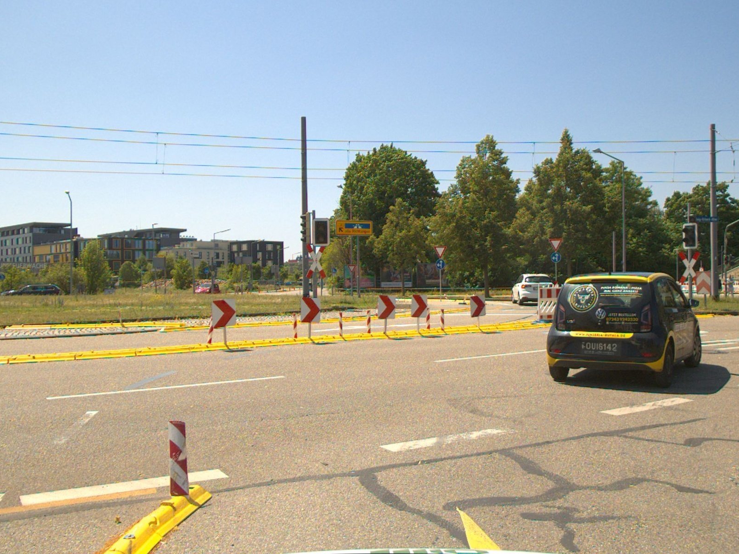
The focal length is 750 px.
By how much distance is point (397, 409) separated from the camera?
8.38m

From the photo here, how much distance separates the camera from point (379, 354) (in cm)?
1368

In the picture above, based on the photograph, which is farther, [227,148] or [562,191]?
[562,191]

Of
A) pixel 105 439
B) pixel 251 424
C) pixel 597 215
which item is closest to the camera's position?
pixel 105 439

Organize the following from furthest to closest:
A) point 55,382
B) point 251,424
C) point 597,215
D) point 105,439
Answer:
1. point 597,215
2. point 55,382
3. point 251,424
4. point 105,439

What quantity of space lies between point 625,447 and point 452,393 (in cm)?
303

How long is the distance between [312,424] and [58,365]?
21.5 feet

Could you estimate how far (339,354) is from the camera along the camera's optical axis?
538 inches

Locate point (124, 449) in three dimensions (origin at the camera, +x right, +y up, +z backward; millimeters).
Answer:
(-2141, -1444, -6601)

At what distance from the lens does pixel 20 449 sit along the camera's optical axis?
21.6ft

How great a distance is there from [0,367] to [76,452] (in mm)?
6560

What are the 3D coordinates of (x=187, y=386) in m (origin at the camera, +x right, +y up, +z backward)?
(-2.42, -1.38, -10.01)

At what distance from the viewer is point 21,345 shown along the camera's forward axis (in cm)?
1629

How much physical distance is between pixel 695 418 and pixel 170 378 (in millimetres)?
6865

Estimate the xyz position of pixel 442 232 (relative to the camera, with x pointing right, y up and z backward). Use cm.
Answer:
(652, 373, -6620)

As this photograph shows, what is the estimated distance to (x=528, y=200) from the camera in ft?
193

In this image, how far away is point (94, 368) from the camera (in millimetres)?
11845

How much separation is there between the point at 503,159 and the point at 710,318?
41948 millimetres

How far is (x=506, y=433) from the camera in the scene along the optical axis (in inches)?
279

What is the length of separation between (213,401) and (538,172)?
52.4 meters

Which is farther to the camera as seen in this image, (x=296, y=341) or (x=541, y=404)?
(x=296, y=341)

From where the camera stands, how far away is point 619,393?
30.6 feet

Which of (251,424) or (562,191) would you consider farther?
(562,191)
